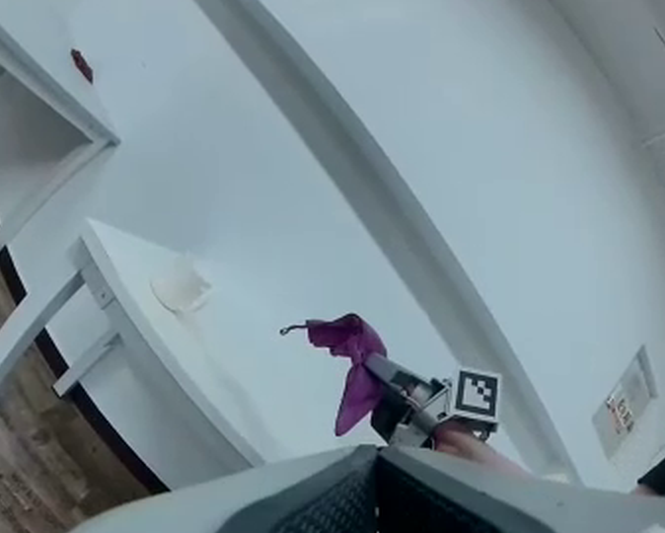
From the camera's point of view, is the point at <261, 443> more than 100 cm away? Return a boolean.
false
